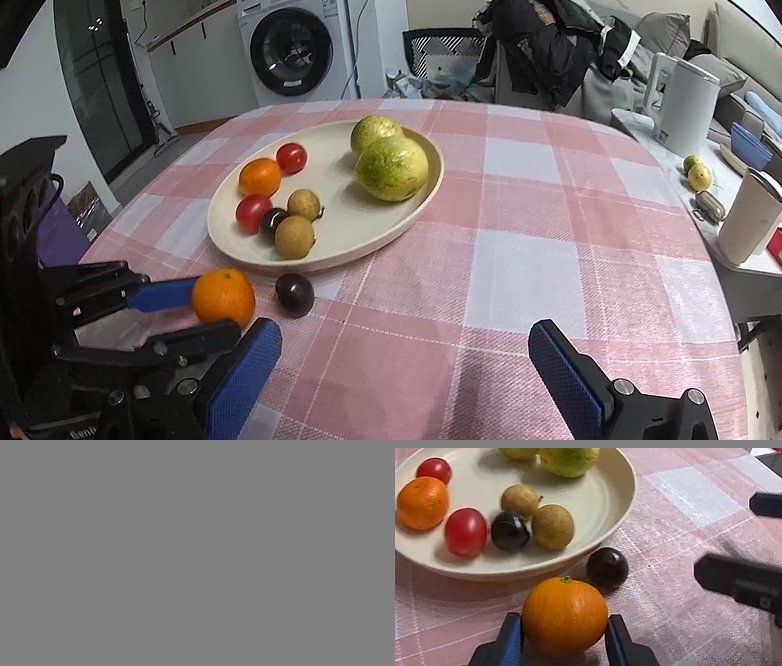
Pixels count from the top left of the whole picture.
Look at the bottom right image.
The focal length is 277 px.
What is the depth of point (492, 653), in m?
0.092
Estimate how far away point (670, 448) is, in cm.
33.2
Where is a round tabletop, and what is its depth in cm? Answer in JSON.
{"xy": [684, 501], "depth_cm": 25.2}
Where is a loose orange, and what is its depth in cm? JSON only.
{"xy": [565, 616], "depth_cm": 12.0}
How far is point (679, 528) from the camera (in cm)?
22.6
